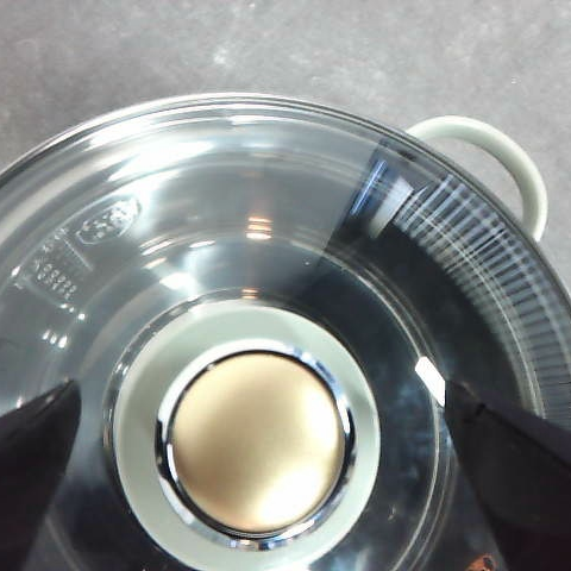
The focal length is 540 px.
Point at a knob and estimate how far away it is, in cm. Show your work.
Pixel: (255, 441)
Endpoints: (193, 381), (321, 501)
Size in pixels = sqrt((321 - 193)^2 + (501 - 381)^2) = 175 px
Actual size ≈ 4.2 cm
Depth = focal length * actual size / size in pixels = 540 * 4.2 / 175 = 13.0 cm
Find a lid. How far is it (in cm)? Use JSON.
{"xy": [232, 238], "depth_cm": 21.9}
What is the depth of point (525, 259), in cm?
19.4
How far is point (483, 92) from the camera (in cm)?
36.7
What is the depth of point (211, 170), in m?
0.204
